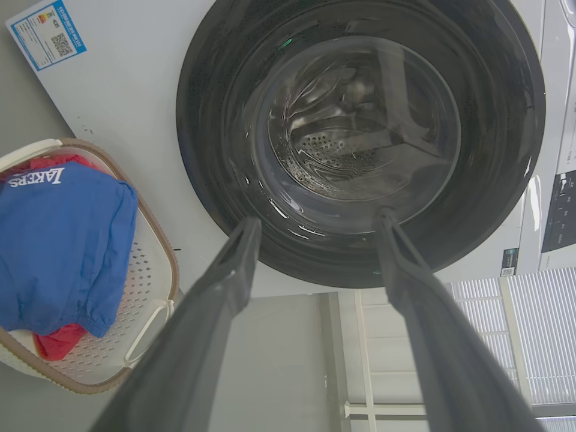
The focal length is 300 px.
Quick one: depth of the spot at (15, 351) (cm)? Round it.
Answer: 31 centimetres
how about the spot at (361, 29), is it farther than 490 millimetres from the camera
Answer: no
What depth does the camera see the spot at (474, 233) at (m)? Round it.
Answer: 0.42 metres
